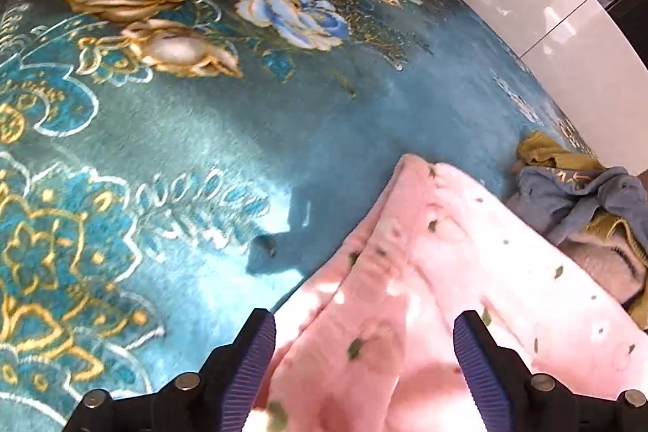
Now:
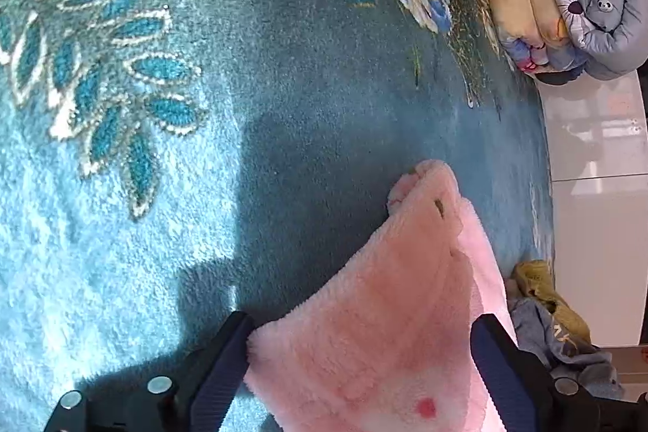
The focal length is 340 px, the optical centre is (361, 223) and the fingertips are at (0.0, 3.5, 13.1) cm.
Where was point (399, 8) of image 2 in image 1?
[307, 54]
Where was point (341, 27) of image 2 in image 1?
[286, 104]
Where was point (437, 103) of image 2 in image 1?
[373, 91]
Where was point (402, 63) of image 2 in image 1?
[334, 89]
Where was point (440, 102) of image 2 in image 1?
[374, 88]
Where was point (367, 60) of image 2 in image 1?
[313, 108]
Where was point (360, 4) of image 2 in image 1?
[286, 77]
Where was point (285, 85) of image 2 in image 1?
[287, 159]
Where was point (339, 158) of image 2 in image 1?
[337, 172]
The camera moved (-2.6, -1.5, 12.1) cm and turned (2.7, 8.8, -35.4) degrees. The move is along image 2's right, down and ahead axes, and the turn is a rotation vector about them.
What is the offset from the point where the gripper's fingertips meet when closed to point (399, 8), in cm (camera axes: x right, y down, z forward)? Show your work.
Same point in image 1: (307, 54)
Lens distortion: too large to triangulate
Depth ≈ 25.0 cm
Right of the camera ≈ 3.3 cm
Down from the camera ≈ -18.6 cm
Offset = (right, down, depth) − fingertips = (3.3, -18.6, 25.0) − (0.0, 3.5, 13.1) = (3.3, -22.1, 11.9) cm
Is that point where the fingertips would close? no
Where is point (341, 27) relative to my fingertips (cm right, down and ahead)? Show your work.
Same point in image 1: (286, 104)
Lens distortion: too large to triangulate
Depth ≈ 18.0 cm
Right of the camera ≈ -1.2 cm
Down from the camera ≈ -11.8 cm
Offset = (right, down, depth) − fingertips = (-1.2, -11.8, 18.0) − (0.0, 3.5, 13.1) = (-1.2, -15.3, 4.9) cm
Is that point where the fingertips would close? no
